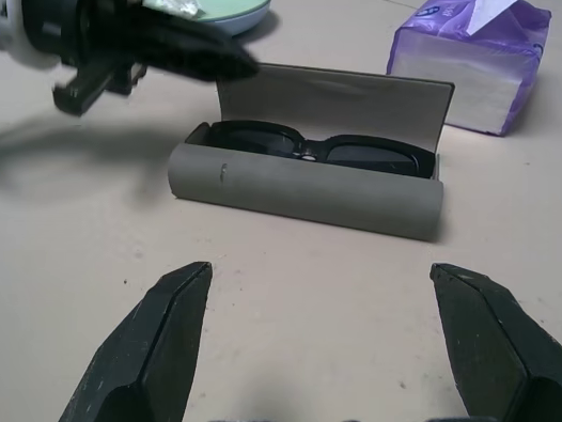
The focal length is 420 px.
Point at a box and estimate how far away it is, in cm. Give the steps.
Pixel: (470, 58)
Endpoints: (393, 39), (536, 73)
Size in the image = √((536 − 393)² + (73 − 39)²) = 147 px
Actual size ≈ 9.8 cm
Distance = focal length × actual size / size in the image = 420 × 9.8 / 147 = 28.0 cm
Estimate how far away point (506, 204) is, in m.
0.246
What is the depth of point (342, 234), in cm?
22.5
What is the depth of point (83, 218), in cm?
23.1
